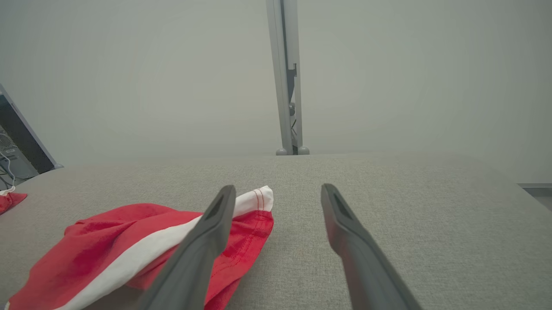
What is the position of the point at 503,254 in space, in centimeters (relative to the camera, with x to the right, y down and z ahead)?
(23.6, 8.6, 20.9)

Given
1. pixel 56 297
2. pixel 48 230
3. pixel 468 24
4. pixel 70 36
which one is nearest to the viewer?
pixel 56 297

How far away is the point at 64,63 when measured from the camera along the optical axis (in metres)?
0.638

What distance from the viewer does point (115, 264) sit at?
0.164 metres

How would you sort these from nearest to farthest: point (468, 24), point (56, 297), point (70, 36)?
point (56, 297), point (468, 24), point (70, 36)

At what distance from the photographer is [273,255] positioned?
232 mm

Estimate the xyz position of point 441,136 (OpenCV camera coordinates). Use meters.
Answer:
(0.511, -0.110, 0.648)

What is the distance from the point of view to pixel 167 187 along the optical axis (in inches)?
14.59

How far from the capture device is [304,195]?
0.314 m

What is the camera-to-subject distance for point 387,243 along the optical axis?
232mm

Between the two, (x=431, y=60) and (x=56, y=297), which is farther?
(x=431, y=60)

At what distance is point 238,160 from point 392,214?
11.83 inches

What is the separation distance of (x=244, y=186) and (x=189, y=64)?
1.567ft

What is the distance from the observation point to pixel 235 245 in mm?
196

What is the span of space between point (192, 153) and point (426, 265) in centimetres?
74.5

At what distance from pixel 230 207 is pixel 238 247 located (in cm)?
11.5

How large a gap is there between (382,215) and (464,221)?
95 millimetres

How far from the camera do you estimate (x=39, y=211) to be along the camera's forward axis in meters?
0.357

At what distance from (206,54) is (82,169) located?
44.0cm

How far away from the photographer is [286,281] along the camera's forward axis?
20.6 centimetres

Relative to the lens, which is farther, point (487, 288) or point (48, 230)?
point (48, 230)

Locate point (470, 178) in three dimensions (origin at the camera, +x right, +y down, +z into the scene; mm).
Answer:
(304, 11, 324)

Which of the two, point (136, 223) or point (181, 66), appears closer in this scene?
point (136, 223)
